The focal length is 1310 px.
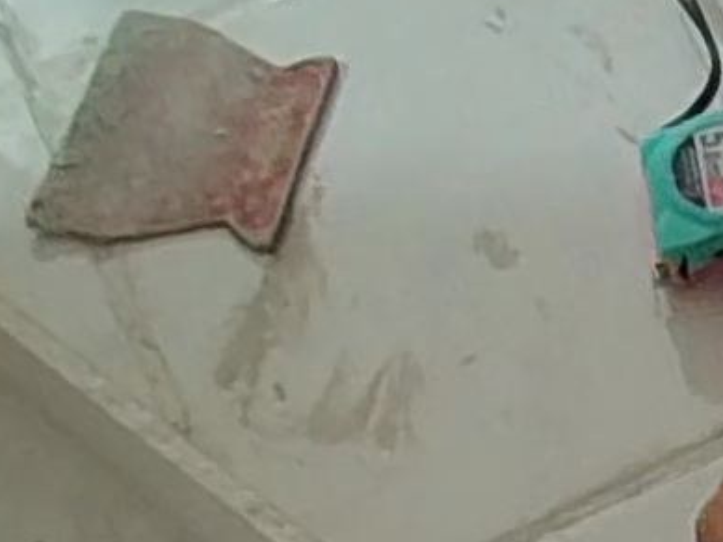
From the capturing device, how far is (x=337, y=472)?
0.498 metres

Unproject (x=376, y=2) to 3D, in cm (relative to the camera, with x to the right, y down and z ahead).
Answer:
(0.8, -12.8, 62.9)

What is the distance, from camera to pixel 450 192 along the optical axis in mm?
565

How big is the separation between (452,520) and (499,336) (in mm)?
82

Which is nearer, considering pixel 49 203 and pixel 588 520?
pixel 588 520

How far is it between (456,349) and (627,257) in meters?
0.083

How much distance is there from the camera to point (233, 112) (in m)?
0.596

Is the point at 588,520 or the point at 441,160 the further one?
the point at 441,160

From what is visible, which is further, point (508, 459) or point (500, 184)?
point (500, 184)

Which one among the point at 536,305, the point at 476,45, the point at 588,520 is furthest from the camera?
the point at 476,45

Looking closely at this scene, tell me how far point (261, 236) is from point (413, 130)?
8.7 cm

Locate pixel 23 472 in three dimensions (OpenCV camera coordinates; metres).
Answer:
(-0.129, 0.078, 0.506)

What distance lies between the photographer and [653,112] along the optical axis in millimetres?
580

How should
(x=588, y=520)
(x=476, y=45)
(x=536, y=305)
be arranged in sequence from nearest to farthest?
1. (x=588, y=520)
2. (x=536, y=305)
3. (x=476, y=45)

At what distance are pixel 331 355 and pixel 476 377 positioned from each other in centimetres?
5.9

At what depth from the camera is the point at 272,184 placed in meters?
0.571

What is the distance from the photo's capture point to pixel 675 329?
0.520 metres

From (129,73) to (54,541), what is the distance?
0.223 m

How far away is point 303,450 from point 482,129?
17.4cm

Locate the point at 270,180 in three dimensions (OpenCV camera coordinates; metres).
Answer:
(-0.039, -0.039, 0.572)

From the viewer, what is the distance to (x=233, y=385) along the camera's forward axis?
20.67 inches

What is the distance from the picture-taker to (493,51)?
0.608m

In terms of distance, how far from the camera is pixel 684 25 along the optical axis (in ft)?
1.968
